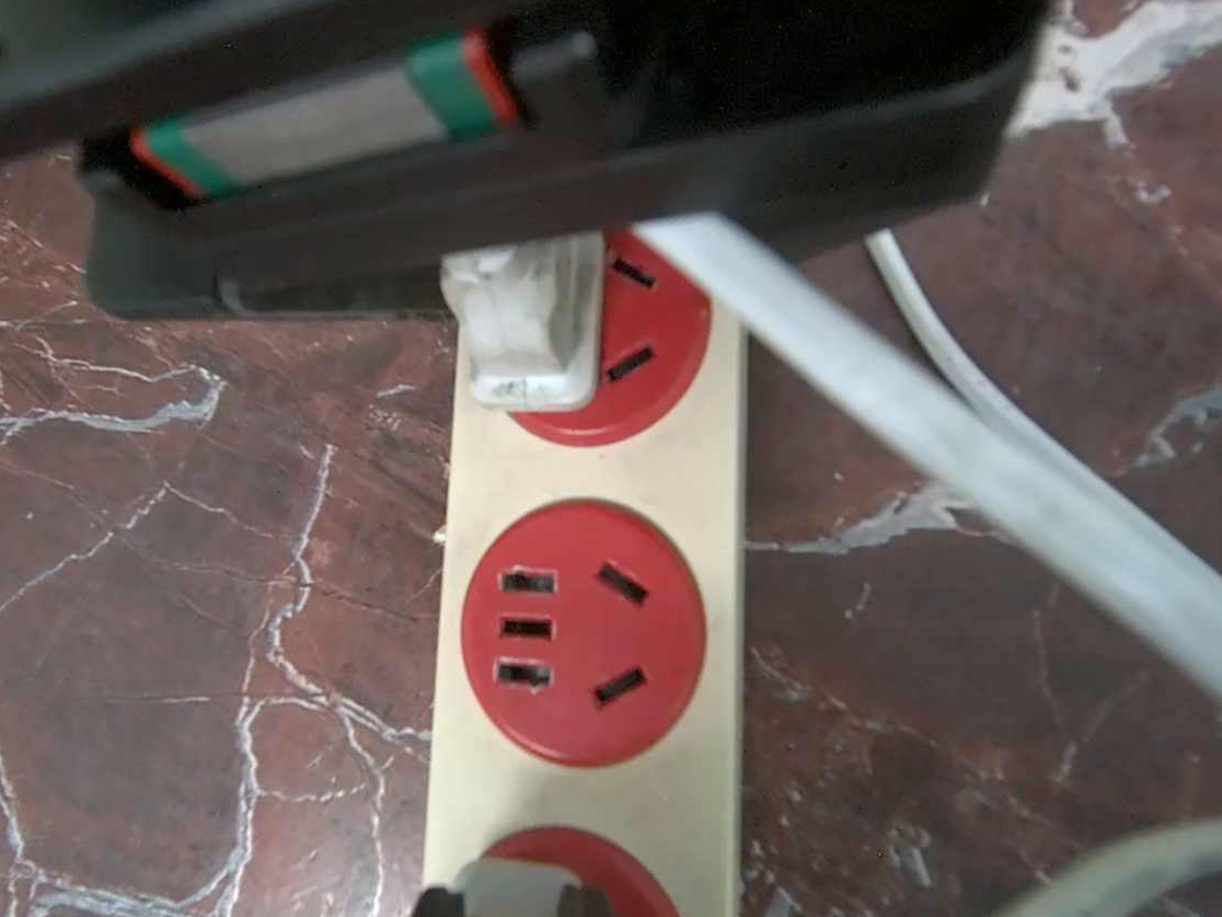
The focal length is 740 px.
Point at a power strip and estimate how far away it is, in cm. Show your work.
Position in the image: (654, 803)
Edge pixels: (437, 659), (742, 664)
Apparent span = sqrt((742 - 437)^2 + (664 - 659)^2) = 305 px
True span: about 4.7 cm
Distance = focal length * true span / apparent span = 740 * 4.7 / 305 = 11.4 cm
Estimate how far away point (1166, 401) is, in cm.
12.4
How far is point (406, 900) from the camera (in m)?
0.142
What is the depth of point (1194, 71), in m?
0.131
